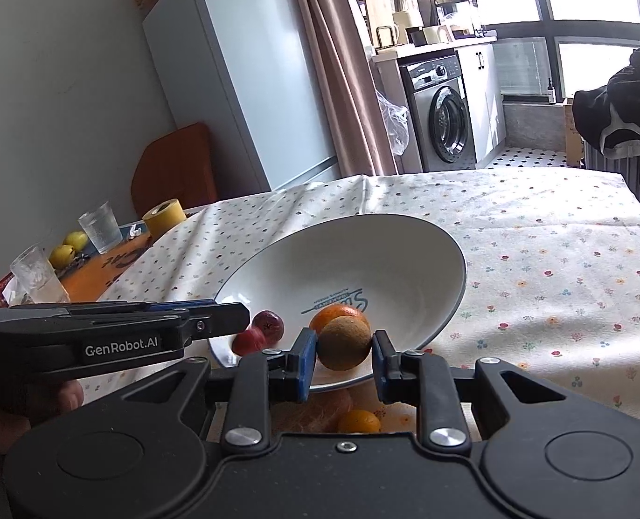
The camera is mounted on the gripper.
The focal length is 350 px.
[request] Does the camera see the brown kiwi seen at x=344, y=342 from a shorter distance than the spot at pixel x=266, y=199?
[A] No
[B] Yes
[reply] B
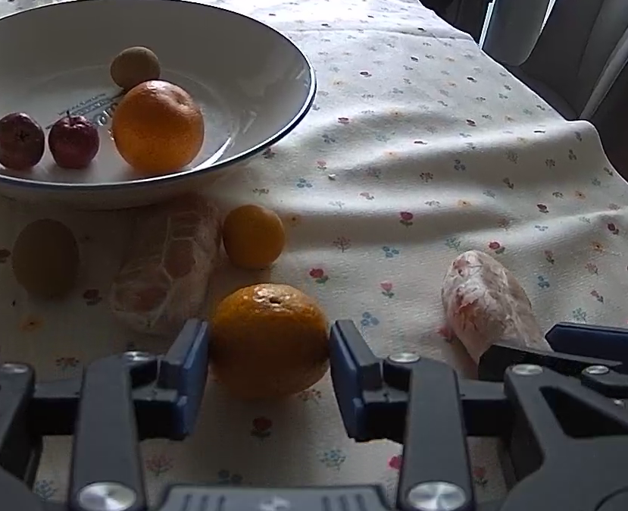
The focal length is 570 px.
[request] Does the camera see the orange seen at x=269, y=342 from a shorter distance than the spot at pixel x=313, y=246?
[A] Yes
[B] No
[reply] A
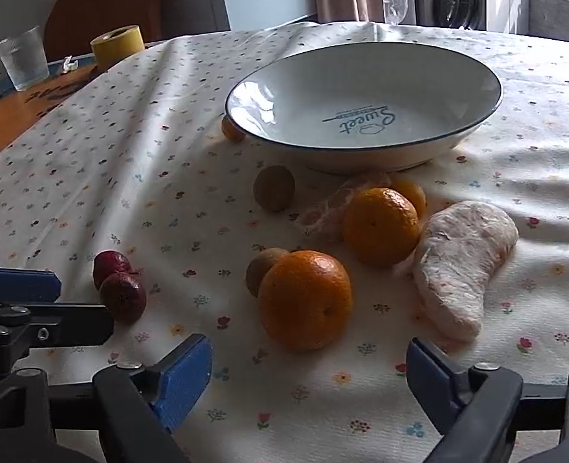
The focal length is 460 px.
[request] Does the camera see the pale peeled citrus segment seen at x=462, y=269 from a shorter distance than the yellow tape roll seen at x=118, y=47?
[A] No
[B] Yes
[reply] B
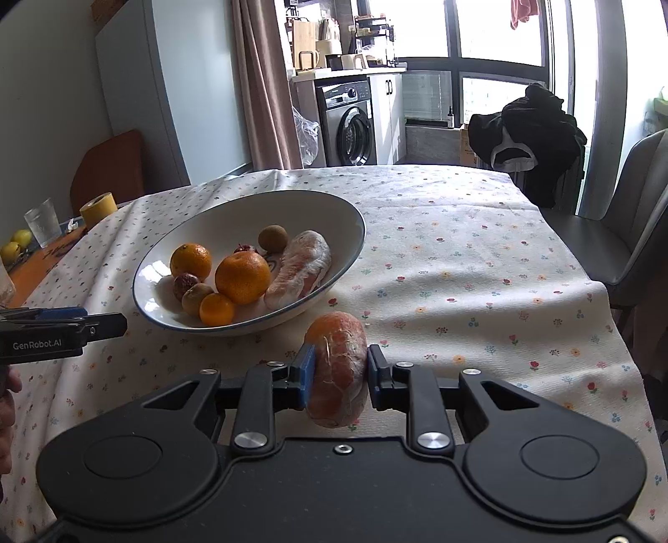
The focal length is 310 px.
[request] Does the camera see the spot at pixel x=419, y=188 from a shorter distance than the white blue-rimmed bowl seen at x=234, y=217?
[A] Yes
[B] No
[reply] B
